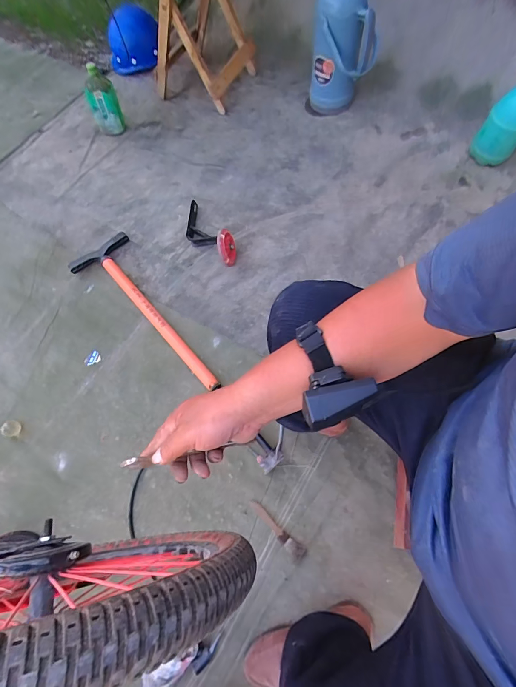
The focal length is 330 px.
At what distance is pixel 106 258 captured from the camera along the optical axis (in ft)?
3.326

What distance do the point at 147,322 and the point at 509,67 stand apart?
4.649ft

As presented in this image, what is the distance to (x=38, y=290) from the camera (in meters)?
1.029

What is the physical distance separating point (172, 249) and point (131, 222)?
0.179m

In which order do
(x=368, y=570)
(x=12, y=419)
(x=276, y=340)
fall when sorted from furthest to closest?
(x=12, y=419) > (x=368, y=570) > (x=276, y=340)

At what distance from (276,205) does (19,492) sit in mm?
1063

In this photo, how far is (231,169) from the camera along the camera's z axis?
1.143 metres

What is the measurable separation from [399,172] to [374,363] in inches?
40.47

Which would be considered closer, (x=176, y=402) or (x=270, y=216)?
(x=176, y=402)

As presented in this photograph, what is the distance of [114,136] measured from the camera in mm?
1211

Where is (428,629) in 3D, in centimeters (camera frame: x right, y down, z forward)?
(18.3, 30.6, 35.5)

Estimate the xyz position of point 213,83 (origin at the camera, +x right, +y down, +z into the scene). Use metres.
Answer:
(-0.159, -0.919, 1.173)

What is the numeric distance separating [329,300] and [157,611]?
13.22 inches

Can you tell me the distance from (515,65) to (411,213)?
2.032 feet

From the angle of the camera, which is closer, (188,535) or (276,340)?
(276,340)

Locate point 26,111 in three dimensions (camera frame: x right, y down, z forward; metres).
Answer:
(-0.875, -0.879, 1.252)

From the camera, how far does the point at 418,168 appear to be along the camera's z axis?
3.579 feet

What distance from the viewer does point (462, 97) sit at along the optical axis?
1.107 metres

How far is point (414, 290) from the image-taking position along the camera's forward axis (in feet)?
0.999

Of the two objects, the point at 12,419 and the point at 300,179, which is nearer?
the point at 12,419

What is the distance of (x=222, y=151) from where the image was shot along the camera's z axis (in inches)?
47.13

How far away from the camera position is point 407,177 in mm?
1084

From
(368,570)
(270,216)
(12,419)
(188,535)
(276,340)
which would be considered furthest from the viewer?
(270,216)
